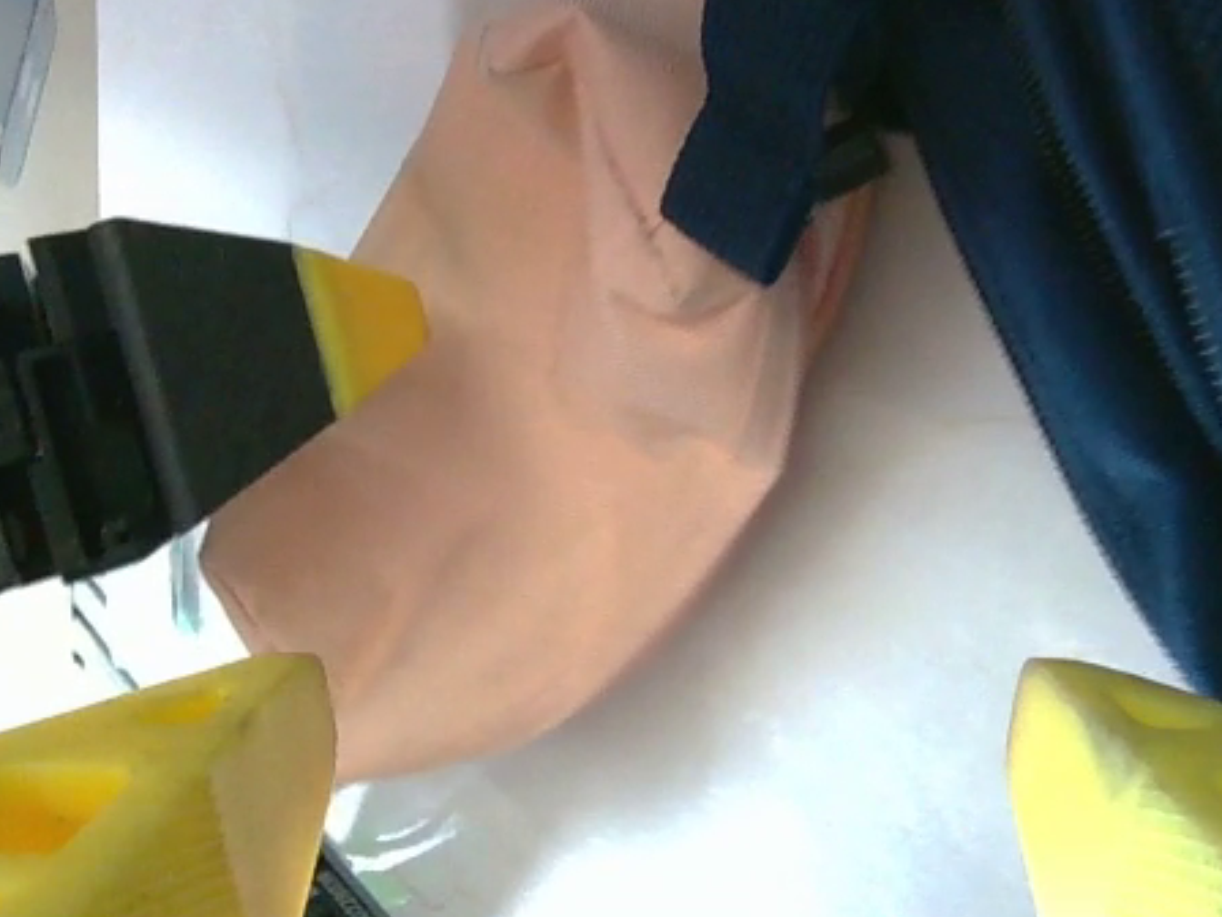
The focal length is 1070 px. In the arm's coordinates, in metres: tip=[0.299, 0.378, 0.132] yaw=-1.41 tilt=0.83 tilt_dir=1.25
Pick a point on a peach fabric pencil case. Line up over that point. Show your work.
Peach fabric pencil case: pixel (582, 462)
Where the gripper would land: (1154, 476)
Error right in the image ≈ -0.107 m
Error up in the image ≈ -0.011 m
Image right, in the arm's axes = (cos(yaw), sin(yaw)) = (cos(-1.41), sin(-1.41)) = (0.160, -0.987)
Image up, in the arm's axes = (-sin(yaw), cos(yaw)) = (0.987, 0.160)
Move = error right × image right + error up × image up = -0.107 × (0.160, -0.987) + (-0.011) × (0.987, 0.160) = (-0.028, 0.104) m
New position = tip + move = (0.299, 0.378) + (-0.028, 0.104) = (0.271, 0.482) m
Distance to move = √((-0.028)² + 0.104²) = 0.108 m
Already lined up (within 0.02 m)? 0.108 ≥ 0.02, so no
